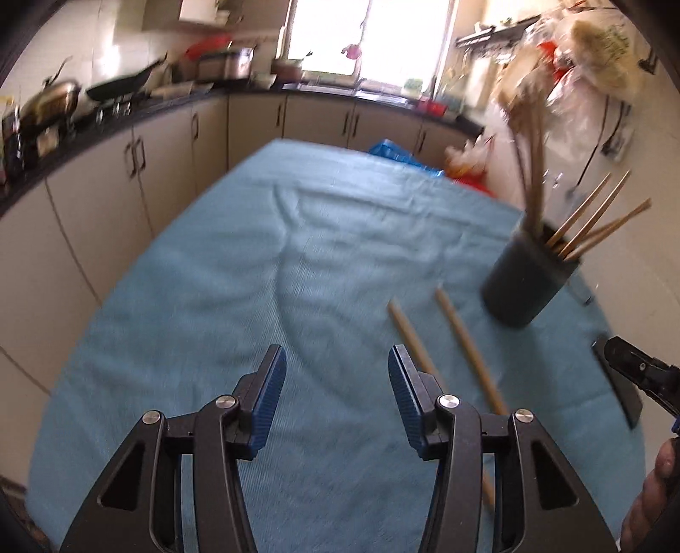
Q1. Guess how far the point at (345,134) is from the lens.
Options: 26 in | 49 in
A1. 49 in

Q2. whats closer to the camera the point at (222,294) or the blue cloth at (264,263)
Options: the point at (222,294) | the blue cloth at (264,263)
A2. the point at (222,294)

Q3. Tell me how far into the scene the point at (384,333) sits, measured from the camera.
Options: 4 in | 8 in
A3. 8 in

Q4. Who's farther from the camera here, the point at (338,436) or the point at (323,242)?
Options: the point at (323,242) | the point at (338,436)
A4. the point at (323,242)

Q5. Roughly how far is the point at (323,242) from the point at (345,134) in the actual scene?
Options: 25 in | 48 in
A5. 48 in

